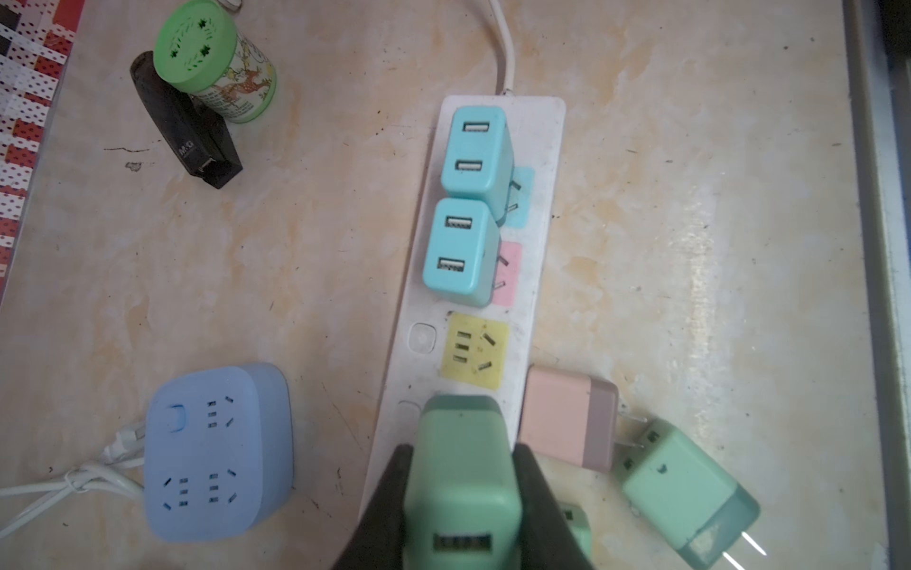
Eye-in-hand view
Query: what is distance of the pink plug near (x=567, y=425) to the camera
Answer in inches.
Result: Roughly 6.4 inches.
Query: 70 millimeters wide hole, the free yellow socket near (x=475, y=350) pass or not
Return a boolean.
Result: true
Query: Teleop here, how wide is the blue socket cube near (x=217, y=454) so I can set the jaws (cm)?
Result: Best guess: 10.2 centimeters.
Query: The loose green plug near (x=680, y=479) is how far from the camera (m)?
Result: 0.149 meters, roughly.
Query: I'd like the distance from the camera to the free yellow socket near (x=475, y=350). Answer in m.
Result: Estimated at 0.176 meters.
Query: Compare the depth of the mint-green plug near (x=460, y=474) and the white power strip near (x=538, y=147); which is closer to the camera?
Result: The mint-green plug, I think.
